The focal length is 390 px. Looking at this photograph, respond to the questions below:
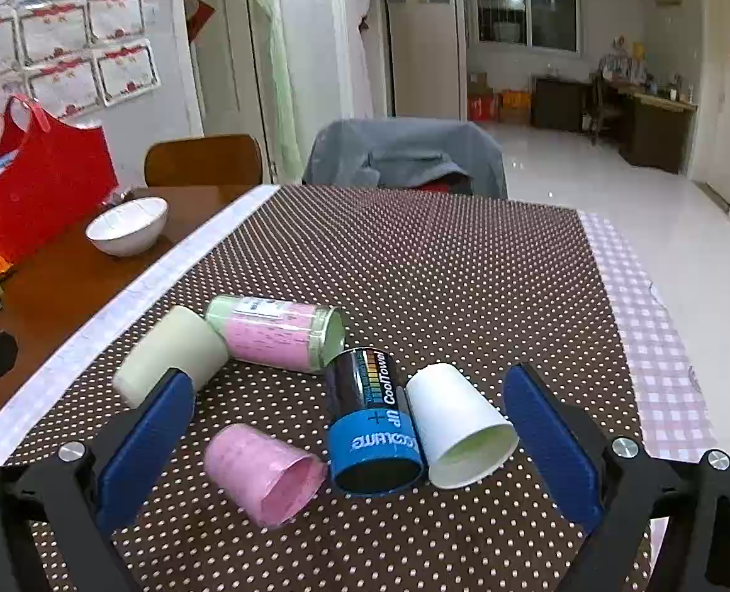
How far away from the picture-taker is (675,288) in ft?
4.86

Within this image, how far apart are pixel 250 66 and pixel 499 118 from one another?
10.214ft

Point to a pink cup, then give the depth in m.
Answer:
(263, 474), 0.233 m

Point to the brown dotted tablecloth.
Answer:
[409,564]

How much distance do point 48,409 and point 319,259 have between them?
41.7cm

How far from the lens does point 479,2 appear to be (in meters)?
3.43

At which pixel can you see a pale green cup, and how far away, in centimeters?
[172,354], 31.5 centimeters

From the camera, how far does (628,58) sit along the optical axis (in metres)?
3.19

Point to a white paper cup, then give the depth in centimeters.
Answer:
(457, 425), 25.1 centimeters

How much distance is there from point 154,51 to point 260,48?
101.0 cm

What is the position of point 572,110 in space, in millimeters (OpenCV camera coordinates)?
(2365, -2016, 3557)

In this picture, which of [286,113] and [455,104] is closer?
[286,113]

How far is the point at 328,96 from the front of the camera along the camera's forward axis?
2096mm

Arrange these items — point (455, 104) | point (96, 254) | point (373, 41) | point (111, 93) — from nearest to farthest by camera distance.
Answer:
point (96, 254) < point (111, 93) < point (373, 41) < point (455, 104)

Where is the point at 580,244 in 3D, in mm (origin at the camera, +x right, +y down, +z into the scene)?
(337, -73, 538)

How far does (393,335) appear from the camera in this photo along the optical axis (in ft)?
1.37

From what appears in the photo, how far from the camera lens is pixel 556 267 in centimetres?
49.7

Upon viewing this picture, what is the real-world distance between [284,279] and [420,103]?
3413 mm

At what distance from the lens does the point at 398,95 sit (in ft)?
10.99

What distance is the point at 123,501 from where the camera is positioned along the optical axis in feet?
0.22

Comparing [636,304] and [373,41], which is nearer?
[636,304]
